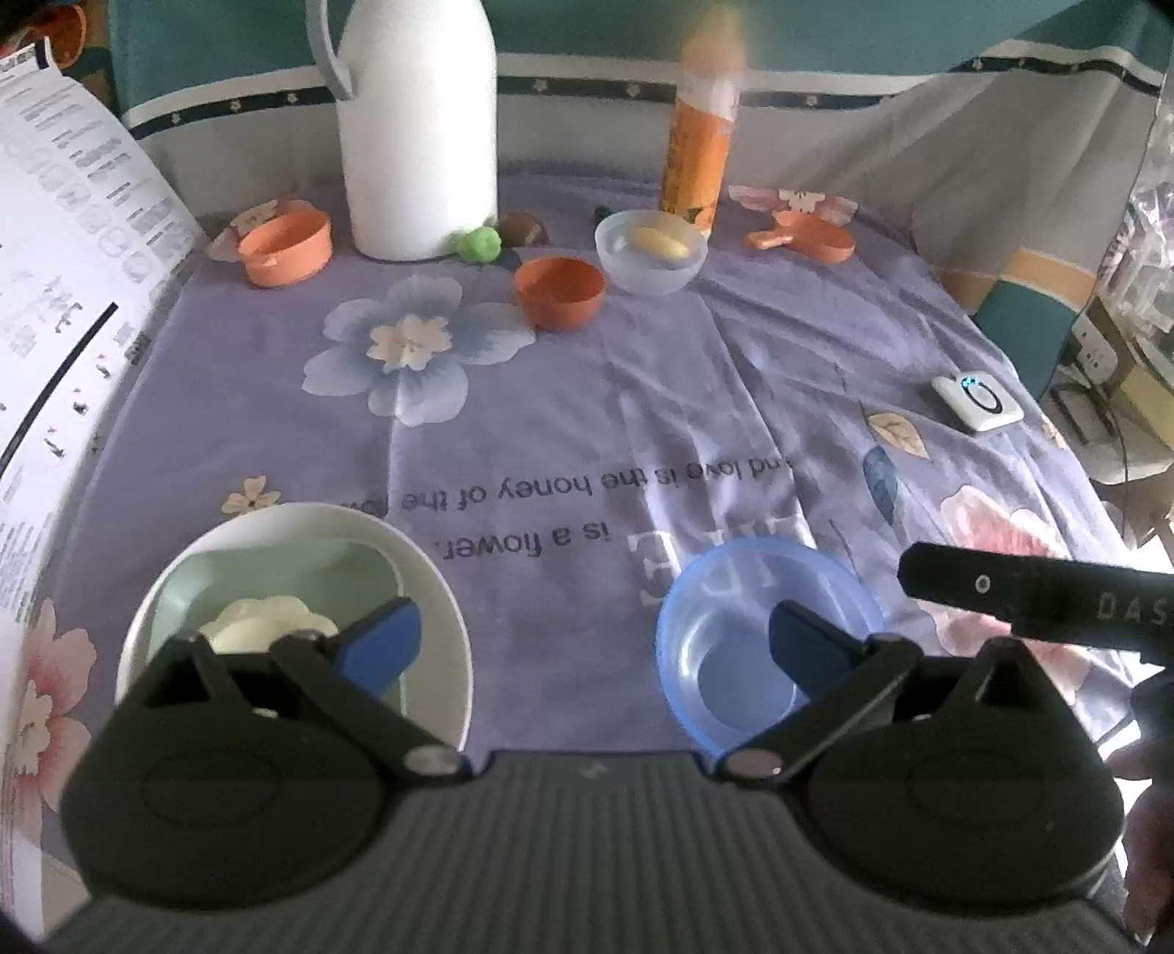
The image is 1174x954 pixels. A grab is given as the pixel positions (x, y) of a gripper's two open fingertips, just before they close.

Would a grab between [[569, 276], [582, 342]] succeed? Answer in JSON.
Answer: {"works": true}

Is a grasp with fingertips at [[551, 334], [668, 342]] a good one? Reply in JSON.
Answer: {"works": false, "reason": "finger_hits_object"}

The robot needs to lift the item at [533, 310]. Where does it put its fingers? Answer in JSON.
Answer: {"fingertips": [[501, 305], [616, 308]]}

